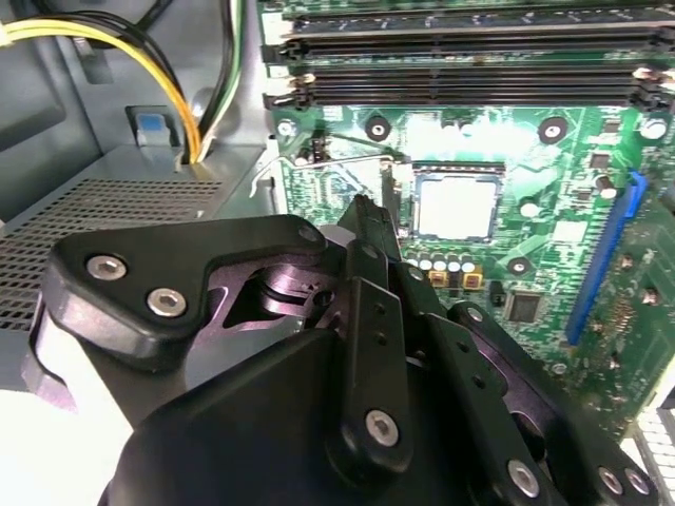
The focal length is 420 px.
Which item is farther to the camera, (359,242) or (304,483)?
(359,242)

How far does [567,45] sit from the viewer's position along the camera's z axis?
15.5 cm

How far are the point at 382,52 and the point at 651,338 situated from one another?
0.156 m

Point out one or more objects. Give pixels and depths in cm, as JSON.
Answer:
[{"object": "cpu", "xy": [456, 206], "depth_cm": 20.2}]

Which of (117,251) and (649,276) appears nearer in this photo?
(117,251)

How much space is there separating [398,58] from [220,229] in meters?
0.117

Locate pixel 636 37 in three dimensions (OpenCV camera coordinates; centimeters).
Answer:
(10.7, -7.6, 14.7)

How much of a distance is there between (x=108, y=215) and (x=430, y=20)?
14.5cm

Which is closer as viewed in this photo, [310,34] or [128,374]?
[128,374]

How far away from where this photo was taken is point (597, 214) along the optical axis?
0.649 feet

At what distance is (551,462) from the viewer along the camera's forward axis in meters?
0.088

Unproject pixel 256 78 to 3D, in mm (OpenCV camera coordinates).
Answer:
(-38, -81, 196)

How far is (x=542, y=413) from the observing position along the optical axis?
3.78 inches

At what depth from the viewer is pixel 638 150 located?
0.177 m

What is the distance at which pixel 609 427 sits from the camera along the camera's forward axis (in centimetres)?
19.1

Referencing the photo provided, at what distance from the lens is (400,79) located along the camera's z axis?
172mm

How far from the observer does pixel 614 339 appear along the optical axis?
0.624 ft

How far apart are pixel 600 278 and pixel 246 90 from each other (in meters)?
0.197
